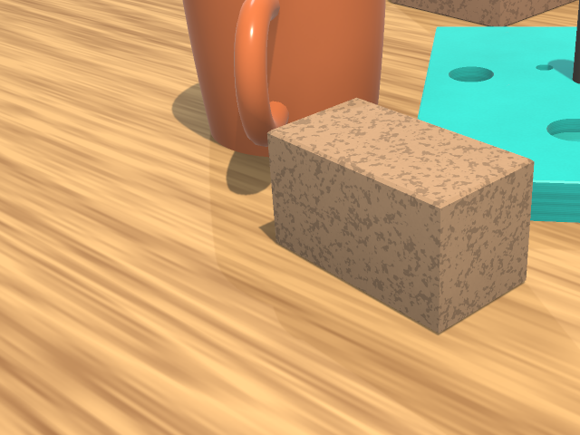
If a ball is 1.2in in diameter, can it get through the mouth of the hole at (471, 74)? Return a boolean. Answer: false
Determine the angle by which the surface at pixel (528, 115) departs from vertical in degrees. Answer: 90
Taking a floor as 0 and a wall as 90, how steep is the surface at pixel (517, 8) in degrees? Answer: 90
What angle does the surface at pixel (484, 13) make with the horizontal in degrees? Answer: 90
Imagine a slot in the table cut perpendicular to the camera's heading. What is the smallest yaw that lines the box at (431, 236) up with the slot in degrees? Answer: 50
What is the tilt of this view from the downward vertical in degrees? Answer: 61
